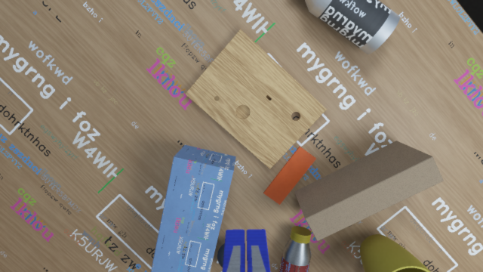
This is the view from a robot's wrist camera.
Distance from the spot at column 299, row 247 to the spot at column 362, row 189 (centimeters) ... 14
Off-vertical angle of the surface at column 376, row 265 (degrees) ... 3
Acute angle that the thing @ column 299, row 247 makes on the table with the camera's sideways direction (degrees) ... 81
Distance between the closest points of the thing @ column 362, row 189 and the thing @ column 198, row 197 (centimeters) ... 10
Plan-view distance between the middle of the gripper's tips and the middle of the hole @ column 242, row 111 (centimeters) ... 3
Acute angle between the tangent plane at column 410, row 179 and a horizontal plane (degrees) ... 0
